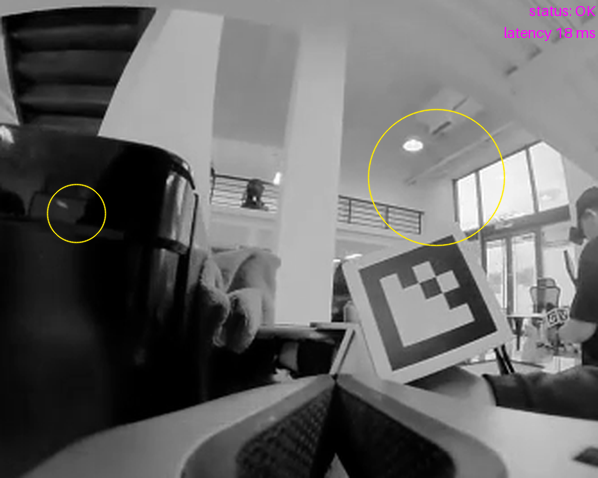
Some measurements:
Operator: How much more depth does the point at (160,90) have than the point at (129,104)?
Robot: Roughly 0.35 m
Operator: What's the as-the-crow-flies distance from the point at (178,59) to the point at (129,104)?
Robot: Roughly 0.79 m
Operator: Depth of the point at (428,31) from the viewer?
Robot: Roughly 1.46 m
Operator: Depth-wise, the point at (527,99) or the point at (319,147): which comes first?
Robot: The point at (319,147)
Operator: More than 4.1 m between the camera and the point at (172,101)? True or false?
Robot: False
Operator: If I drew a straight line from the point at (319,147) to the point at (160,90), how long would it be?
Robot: Roughly 1.23 m
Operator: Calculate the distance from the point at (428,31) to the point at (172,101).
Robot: Roughly 1.89 m
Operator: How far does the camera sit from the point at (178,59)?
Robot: Roughly 1.70 m
